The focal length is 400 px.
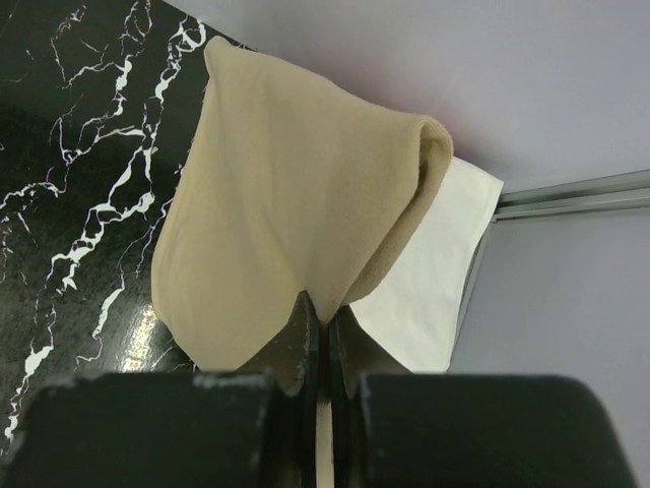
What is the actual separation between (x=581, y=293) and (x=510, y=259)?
10.8 centimetres

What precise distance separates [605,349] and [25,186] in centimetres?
53.0

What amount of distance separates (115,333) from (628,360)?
1.481 feet

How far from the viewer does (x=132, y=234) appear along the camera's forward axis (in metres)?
0.36

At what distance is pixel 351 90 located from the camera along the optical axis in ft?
1.37

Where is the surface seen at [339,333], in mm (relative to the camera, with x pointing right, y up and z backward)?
(3, -22, -101)

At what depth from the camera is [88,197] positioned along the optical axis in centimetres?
35.2

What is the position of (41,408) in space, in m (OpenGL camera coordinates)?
(-0.024, -0.013, -0.033)

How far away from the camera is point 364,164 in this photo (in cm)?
12.4

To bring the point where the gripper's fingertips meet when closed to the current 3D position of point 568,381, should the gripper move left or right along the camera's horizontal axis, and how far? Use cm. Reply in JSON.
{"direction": "right", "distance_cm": 2.2}

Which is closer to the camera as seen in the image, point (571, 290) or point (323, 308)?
point (323, 308)

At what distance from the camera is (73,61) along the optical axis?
348 mm

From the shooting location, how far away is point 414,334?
1.298 ft

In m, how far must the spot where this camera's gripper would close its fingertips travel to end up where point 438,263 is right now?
0.29

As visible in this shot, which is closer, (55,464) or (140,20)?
(55,464)

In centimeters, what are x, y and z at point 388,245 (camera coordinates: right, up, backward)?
(1.9, 0.1, -12.6)

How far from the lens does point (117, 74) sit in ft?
1.18

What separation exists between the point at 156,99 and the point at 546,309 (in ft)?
1.48

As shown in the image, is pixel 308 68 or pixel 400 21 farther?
pixel 308 68

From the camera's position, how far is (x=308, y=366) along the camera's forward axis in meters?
0.08

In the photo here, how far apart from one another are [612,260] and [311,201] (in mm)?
368

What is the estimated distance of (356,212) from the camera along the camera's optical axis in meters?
0.13

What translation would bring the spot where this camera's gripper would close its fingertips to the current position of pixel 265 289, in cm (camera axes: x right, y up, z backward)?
(-2.7, 0.1, -2.8)

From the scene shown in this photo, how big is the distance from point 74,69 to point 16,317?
221mm

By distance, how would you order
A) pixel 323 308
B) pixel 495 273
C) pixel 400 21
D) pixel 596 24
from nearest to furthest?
1. pixel 323 308
2. pixel 596 24
3. pixel 400 21
4. pixel 495 273

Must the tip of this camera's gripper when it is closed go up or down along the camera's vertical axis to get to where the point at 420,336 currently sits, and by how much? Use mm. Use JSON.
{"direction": "down", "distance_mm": 69}

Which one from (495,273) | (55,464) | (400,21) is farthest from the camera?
(495,273)
